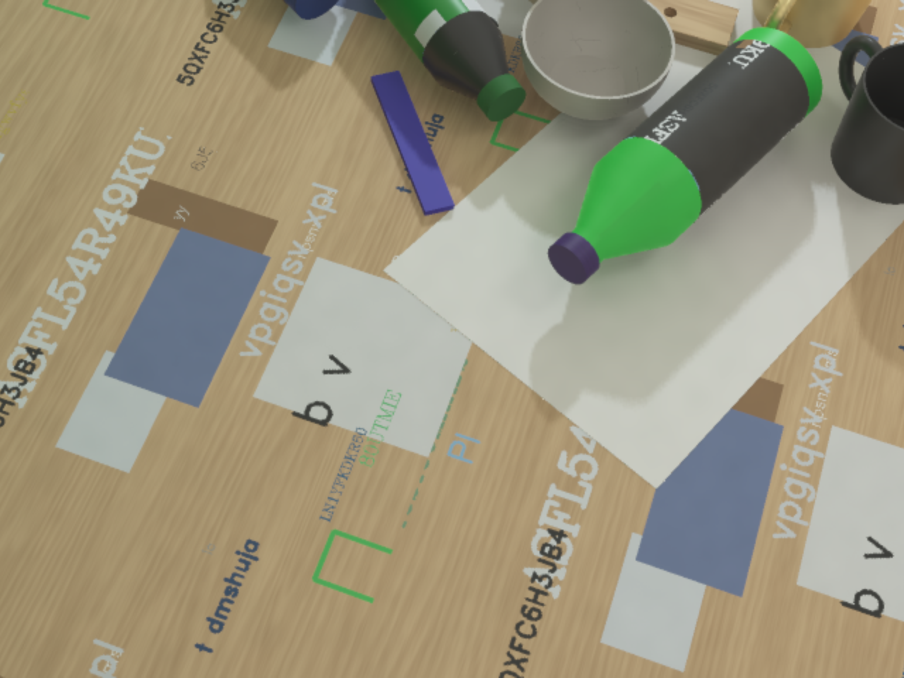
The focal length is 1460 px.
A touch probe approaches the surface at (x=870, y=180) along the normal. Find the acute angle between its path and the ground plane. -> around 3 deg
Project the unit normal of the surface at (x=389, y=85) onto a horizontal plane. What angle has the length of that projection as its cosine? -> around 90 deg
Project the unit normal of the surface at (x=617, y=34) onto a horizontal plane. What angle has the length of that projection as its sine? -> around 54 deg
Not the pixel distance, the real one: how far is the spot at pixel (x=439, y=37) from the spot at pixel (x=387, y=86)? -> around 53 mm
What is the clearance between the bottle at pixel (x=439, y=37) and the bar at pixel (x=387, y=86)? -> around 15 mm
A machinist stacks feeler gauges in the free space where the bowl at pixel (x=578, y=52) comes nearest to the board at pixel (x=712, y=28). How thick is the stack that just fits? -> around 23 mm
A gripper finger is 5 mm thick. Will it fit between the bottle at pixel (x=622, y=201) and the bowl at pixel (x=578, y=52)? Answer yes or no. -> yes
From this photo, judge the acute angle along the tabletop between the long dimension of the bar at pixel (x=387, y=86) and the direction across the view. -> around 71 deg
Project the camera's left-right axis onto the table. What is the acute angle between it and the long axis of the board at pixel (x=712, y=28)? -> around 18 deg
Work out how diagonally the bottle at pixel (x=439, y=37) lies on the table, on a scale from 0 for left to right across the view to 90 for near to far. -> around 58 deg
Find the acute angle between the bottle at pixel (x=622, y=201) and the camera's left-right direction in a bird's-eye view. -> around 48 deg
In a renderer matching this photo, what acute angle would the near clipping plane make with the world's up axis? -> around 59 deg
